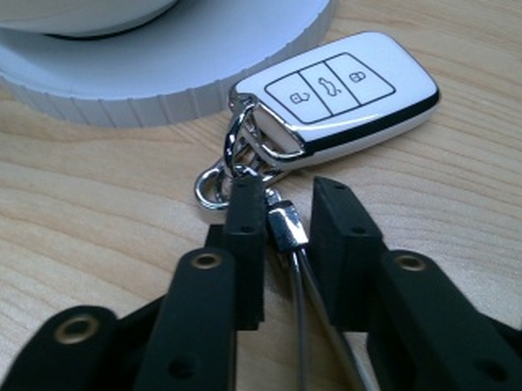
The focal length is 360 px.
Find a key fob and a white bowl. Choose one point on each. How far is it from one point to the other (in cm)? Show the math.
Key fob: pixel (349, 93), depth ≈ 11.5 cm
White bowl: pixel (72, 18), depth ≈ 10.3 cm
Gap in the image plane ≈ 8.6 cm
Depth gap = 11.5 - 10.3 = 1.2 cm
Distance = √(gap in the image plane² + depth gap²) = √(8.6² + 1.2²) = 8.7 cm
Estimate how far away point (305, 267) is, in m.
0.090
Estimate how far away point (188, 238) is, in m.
0.112
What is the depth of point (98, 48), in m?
0.131
